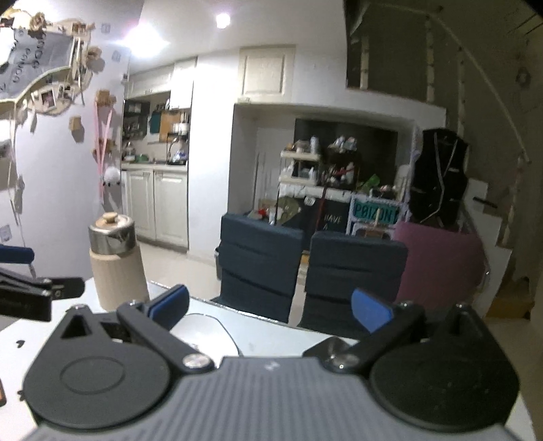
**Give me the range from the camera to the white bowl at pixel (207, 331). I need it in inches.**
20.1 inches

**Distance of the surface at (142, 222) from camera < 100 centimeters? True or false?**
false

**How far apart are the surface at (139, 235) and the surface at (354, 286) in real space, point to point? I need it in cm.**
253.0 centimeters

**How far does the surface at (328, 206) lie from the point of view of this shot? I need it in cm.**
194.0 centimeters

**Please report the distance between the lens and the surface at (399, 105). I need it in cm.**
146.0 centimeters

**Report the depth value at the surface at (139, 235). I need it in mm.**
2649 millimeters

